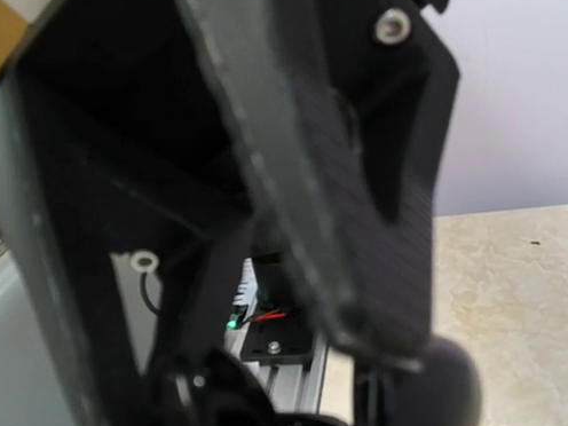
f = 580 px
Input: between the surface at column 332, row 55 and the surface at column 418, row 221 which is further from camera
Output: The surface at column 332, row 55 is the more distant one.
Input: Given the surface at column 234, row 322 and the surface at column 373, row 52, return the one farther from the camera.
Output: I think the surface at column 234, row 322.
Input: Check whether the distance from the camera to the surface at column 184, row 293 is below 70 mm. Return a boolean.
Output: false
Input: distance from camera to the surface at column 417, row 53 (millimeters)?
Output: I'd say 101 mm.
